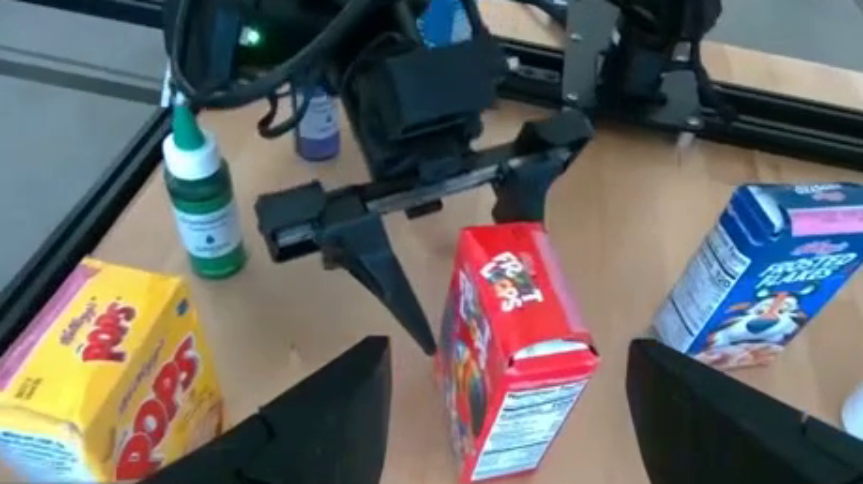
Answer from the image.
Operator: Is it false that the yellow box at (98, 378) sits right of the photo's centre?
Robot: yes
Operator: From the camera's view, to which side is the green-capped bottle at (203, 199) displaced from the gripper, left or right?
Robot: left
